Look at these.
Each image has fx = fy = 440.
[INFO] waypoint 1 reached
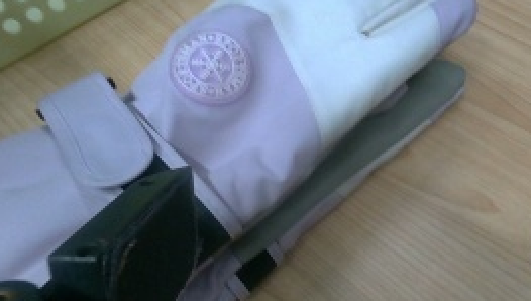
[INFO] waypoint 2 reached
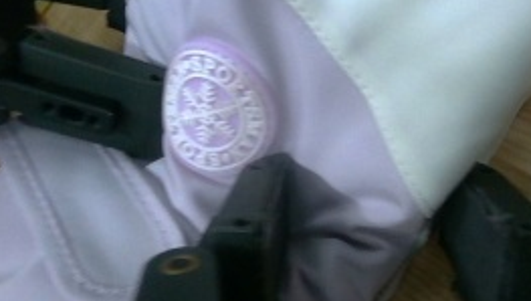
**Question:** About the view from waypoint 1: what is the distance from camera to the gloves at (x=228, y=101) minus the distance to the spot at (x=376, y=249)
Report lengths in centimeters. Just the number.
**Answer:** -3

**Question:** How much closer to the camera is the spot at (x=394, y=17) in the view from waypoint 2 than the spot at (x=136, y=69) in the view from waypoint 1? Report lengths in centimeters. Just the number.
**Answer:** 21

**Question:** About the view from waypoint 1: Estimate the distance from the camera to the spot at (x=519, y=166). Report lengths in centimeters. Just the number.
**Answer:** 20

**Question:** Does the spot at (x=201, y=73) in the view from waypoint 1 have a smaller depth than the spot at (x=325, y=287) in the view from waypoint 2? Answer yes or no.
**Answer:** no

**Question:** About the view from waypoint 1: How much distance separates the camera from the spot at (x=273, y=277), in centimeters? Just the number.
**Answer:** 19

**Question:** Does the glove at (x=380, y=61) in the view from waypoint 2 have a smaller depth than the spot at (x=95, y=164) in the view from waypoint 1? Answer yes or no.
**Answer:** yes

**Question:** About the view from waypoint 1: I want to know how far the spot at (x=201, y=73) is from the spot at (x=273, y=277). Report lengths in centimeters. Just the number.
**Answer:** 9

